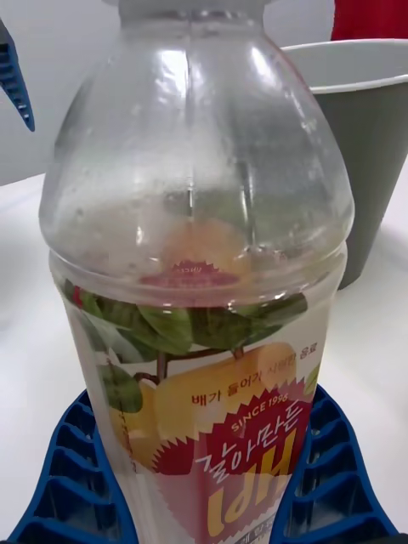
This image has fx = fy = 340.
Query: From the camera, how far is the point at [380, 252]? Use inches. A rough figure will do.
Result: 17
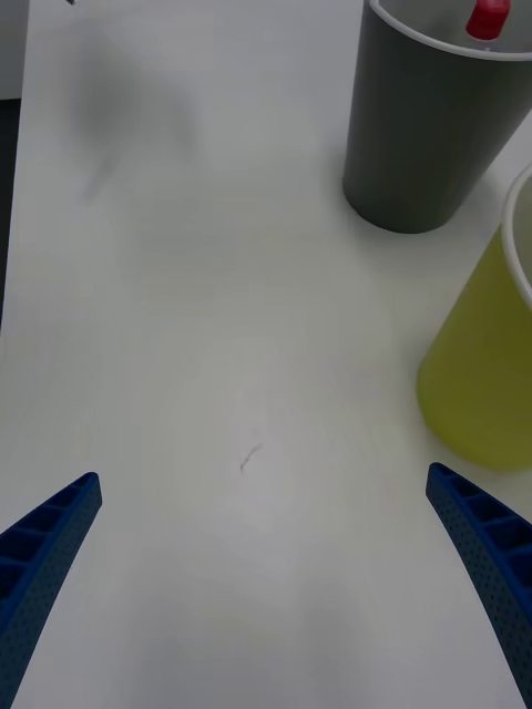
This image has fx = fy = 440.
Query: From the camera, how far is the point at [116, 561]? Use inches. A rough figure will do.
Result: 14
